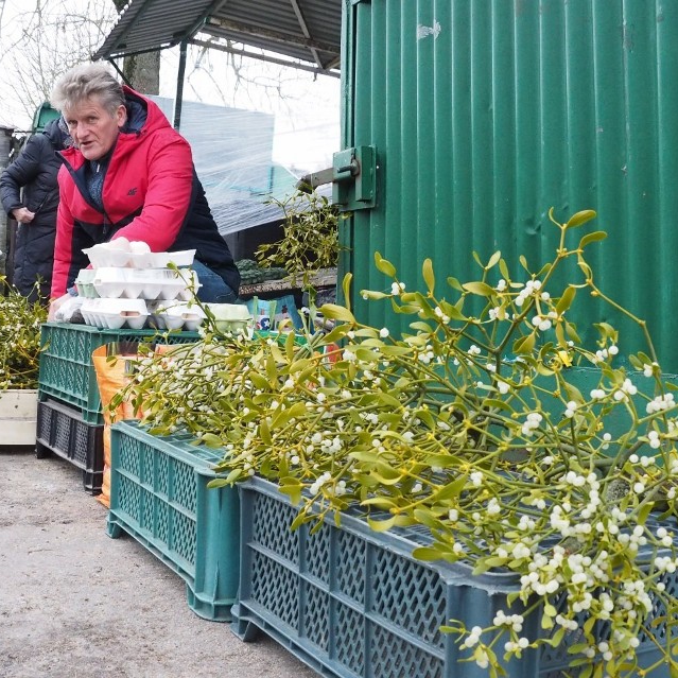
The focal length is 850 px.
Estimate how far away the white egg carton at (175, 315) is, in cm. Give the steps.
Opposite edges: (151, 314), (205, 316)
Physical size ≈ 23.3 cm
Size in the image = √((205 − 151)² + (316 − 314)²) = 54 px
Distance = focal length × physical size / size in the image = 850 × 23.3 / 54 = 366.8 cm
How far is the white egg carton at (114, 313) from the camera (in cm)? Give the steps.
Opposite edges: (81, 313), (149, 313)
Physical size ≈ 28.8 cm
Size in the image = 149 − 81 = 68 px
Distance = focal length × physical size / size in the image = 850 × 28.8 / 68 = 360.0 cm
